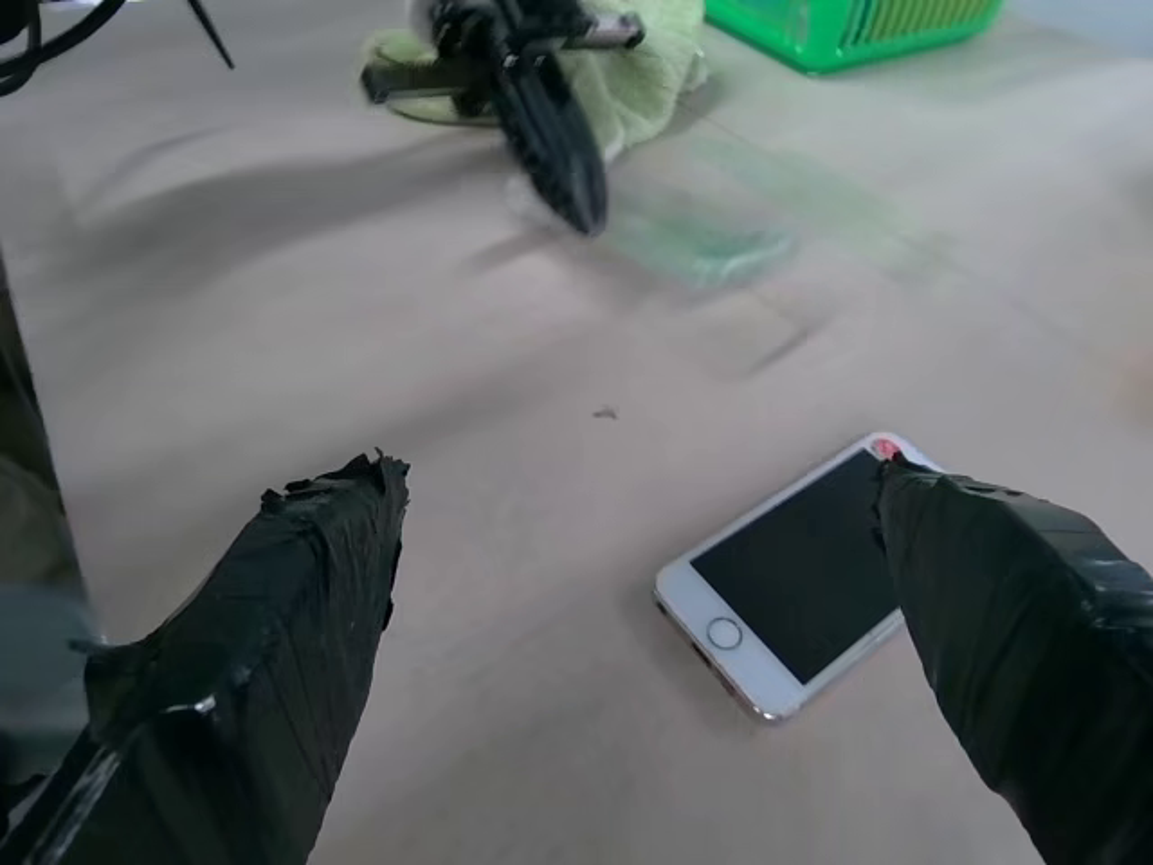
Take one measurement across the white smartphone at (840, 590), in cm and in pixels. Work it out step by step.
True size ≈ 5.4 cm
Edges: (767, 499), (881, 641)
Size in the image = sqrt((881 - 767)^2 + (641 - 499)^2) = 182 px
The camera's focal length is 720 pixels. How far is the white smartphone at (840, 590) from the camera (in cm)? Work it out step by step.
Depth = focal length * true size / size in the image = 720 * 5.4 / 182 = 21.4 cm
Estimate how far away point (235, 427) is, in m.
0.254
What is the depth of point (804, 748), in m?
0.183
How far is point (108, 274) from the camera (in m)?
0.314
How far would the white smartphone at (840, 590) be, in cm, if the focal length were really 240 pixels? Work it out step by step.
Depth = focal length * true size / size in the image = 240 * 5.4 / 182 = 7.1 cm
